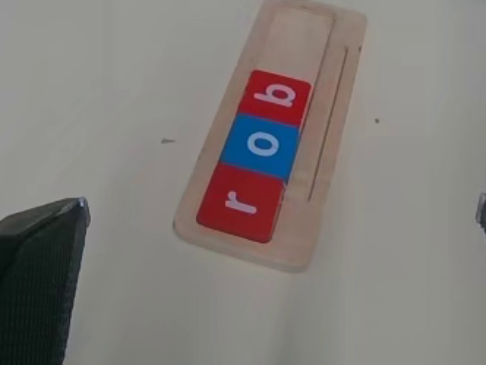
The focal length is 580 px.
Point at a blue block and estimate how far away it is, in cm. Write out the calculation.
Location: (261, 145)
Edge pixels: (229, 135), (295, 156)
Apparent size = sqrt((295 - 229)**2 + (156 - 135)**2) = 69 px
Physical size ~ 3.4 cm
Depth = focal length * physical size / apparent size = 580 * 3.4 / 69 = 28.6 cm
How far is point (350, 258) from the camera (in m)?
0.254
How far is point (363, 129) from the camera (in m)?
0.299
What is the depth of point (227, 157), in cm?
27.7
